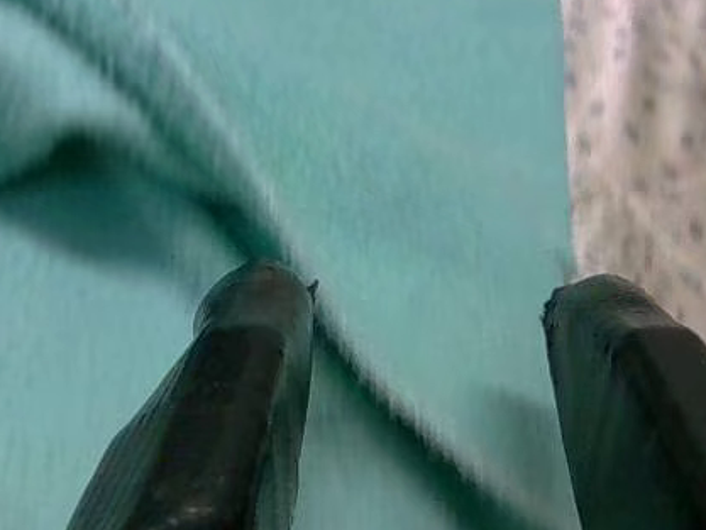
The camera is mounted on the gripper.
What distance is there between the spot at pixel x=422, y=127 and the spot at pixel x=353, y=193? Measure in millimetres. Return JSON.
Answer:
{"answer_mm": 44}
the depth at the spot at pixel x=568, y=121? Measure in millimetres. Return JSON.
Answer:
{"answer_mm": 221}
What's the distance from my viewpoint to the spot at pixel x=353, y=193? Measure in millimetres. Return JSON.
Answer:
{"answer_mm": 152}
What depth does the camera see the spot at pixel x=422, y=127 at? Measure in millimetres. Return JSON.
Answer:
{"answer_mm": 185}
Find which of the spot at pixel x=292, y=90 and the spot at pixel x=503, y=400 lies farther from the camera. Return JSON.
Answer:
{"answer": "spot at pixel x=292, y=90"}
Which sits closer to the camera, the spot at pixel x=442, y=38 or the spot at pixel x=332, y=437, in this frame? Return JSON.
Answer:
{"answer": "spot at pixel x=332, y=437"}
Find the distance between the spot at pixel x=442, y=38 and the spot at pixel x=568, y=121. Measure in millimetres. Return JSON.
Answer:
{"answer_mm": 49}
